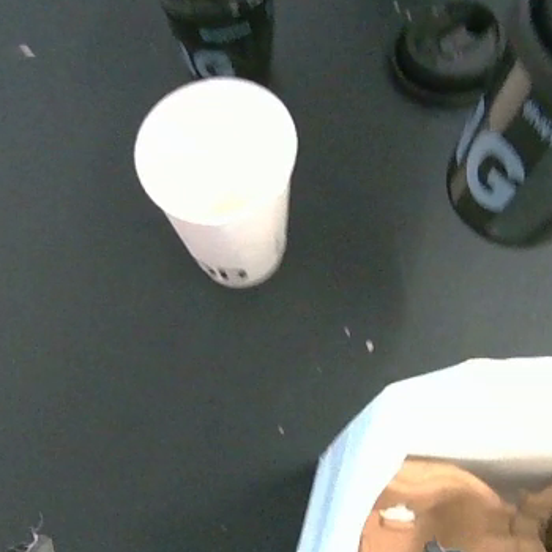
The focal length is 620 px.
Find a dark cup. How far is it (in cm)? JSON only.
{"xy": [221, 24], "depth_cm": 39.7}
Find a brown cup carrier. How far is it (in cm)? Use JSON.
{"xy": [439, 502], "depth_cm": 33.7}
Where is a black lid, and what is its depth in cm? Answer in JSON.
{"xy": [448, 44], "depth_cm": 44.7}
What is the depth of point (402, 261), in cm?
41.8
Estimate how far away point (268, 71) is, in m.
0.474
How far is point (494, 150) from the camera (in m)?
0.255
